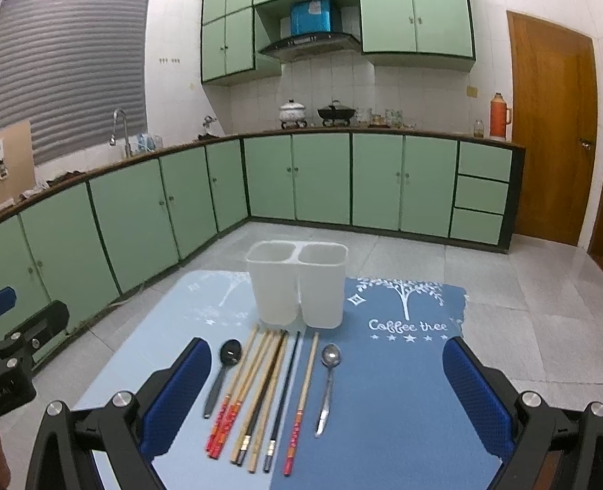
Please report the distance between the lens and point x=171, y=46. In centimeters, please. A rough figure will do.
185 cm

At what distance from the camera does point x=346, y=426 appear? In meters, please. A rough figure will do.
0.28 m

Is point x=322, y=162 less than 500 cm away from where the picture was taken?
Yes

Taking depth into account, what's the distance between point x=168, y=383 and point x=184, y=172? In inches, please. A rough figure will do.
74 in

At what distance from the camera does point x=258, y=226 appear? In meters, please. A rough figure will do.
2.40 m

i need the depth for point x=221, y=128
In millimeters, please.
2671 mm

